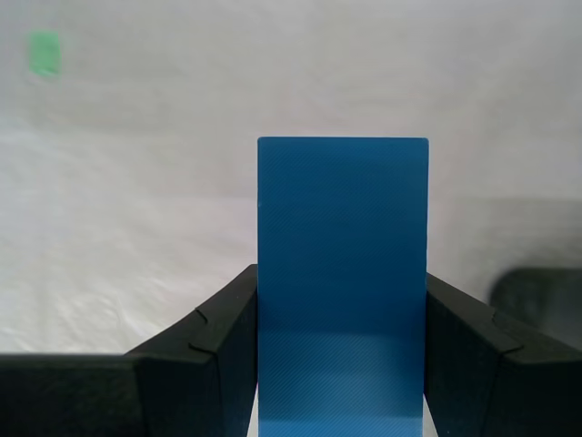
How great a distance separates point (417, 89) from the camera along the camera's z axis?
0.225 metres

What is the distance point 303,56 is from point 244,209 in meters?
0.104

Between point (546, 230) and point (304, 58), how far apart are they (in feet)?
0.628

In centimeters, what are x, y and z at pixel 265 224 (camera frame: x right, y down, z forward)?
(-0.8, 0.1, 8.7)

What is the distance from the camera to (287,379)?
0.285 ft

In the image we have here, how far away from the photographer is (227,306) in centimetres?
7.5

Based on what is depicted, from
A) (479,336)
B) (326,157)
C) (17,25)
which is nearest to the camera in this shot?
(479,336)

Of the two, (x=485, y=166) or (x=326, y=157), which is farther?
(x=485, y=166)

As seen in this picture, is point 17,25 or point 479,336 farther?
point 17,25

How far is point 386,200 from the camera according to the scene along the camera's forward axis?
0.279 feet

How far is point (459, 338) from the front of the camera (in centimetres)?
6.9

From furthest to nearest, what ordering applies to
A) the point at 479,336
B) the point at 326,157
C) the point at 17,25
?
1. the point at 17,25
2. the point at 326,157
3. the point at 479,336

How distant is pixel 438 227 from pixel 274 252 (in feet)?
0.563

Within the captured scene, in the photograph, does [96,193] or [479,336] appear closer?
[479,336]

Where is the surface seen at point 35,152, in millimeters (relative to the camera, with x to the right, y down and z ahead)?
(-168, -45, 225)

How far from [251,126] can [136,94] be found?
0.076 m

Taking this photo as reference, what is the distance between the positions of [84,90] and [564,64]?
0.307 meters

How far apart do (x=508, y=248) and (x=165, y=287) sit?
0.224 metres

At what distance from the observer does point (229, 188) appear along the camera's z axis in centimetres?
22.6

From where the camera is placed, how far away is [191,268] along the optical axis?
0.228 meters

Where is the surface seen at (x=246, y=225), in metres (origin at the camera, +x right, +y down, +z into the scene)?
(-0.033, 0.002, 0.227)

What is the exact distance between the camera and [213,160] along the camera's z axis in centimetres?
22.5

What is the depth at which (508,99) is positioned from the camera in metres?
0.226
